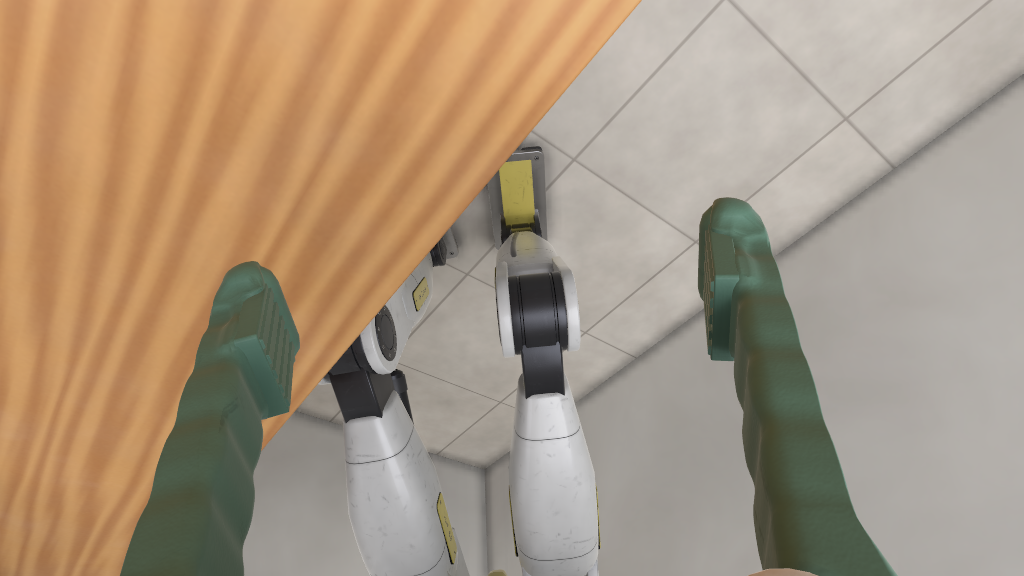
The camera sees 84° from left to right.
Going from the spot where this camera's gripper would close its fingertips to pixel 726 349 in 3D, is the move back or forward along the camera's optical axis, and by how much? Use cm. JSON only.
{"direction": "back", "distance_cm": 3.3}

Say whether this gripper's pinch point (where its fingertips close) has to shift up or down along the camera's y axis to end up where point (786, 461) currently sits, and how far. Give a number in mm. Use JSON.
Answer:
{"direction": "down", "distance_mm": 30}

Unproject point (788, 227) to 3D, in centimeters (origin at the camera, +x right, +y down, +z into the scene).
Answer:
(58.4, -12.8, 120.9)

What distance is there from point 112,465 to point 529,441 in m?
0.40

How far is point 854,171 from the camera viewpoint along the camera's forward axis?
111.9 cm

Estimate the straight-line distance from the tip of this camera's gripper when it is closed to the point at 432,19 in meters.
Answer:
0.09

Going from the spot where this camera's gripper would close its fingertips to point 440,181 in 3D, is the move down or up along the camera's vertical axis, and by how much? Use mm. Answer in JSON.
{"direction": "up", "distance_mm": 40}

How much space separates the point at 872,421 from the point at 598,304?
1.910ft

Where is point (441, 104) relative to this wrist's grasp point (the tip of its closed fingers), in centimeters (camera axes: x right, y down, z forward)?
(-1.9, -6.4, 3.5)

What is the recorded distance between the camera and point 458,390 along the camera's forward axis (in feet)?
5.05

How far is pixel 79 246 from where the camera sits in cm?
24.6

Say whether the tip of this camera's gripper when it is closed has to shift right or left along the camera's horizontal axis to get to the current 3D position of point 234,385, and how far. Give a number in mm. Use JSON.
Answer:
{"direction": "left", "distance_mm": 56}

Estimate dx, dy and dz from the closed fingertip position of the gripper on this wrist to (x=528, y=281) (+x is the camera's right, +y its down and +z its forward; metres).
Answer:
(0.025, -0.003, 0.451)

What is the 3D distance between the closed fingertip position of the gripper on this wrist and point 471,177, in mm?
72

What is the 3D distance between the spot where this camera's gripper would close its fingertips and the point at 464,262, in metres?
1.05

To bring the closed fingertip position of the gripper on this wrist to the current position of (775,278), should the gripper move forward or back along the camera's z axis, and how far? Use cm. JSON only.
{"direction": "back", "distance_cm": 4.4}

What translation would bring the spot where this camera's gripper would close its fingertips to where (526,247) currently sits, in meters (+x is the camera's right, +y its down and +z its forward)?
(0.027, -0.054, 0.641)

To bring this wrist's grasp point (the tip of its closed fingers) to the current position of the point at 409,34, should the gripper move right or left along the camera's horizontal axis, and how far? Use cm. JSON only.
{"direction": "left", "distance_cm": 2.8}

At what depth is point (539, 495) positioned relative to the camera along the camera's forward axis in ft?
2.14

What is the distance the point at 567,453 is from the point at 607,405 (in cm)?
88.4
